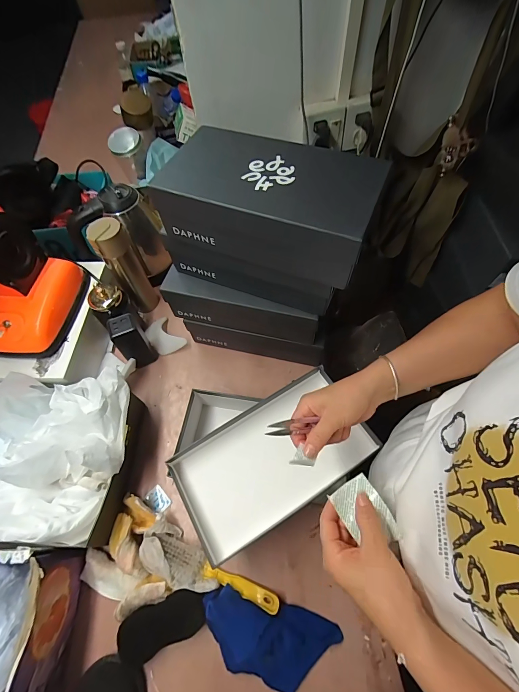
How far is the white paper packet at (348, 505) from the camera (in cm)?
35.1
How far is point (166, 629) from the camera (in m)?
0.47
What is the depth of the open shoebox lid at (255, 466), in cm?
51.3
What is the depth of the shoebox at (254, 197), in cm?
46.1
